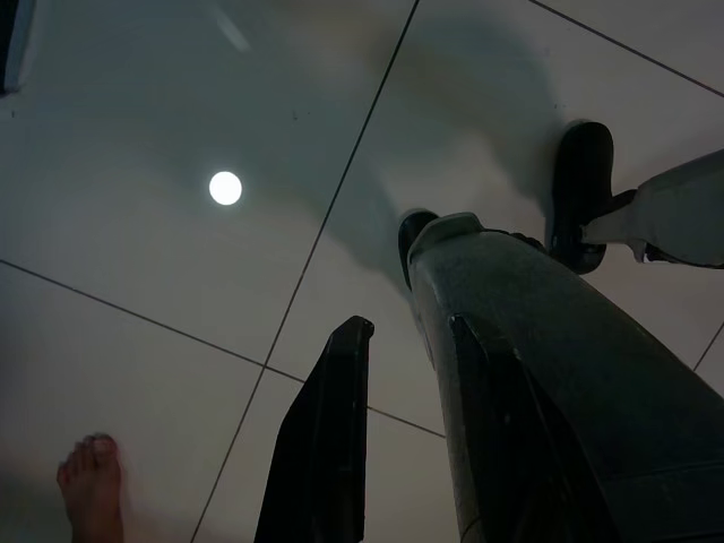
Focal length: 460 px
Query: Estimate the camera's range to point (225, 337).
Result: Looks like 628 mm.
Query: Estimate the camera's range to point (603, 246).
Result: Looks like 519 mm.
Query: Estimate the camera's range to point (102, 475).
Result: Looks like 659 mm.
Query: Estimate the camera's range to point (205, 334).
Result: Looks like 626 mm.
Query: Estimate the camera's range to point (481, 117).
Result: Looks like 554 mm.
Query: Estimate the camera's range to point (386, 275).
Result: Looks like 604 mm.
